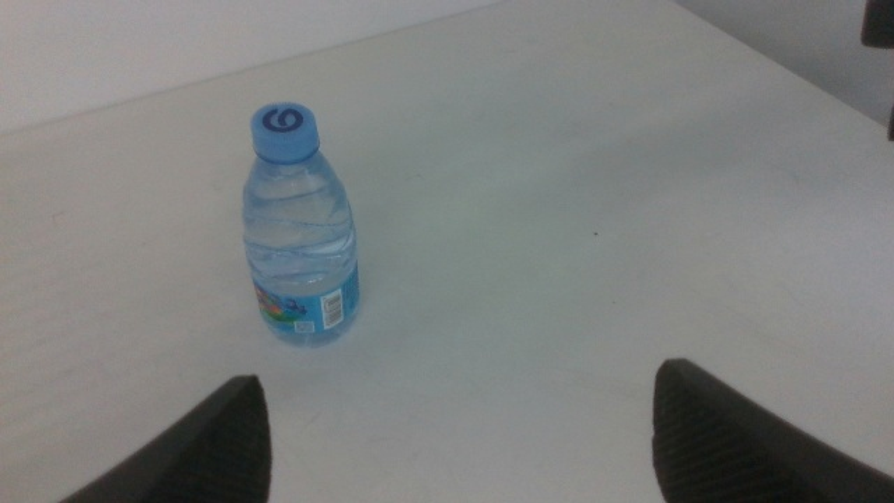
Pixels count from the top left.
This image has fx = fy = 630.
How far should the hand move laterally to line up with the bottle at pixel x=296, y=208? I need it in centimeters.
Something like 8.4 cm to the left.
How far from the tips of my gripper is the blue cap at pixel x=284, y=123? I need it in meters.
The fingertips are 0.235 m from the blue cap at pixel x=284, y=123.
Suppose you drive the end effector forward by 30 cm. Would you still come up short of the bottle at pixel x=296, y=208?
nope
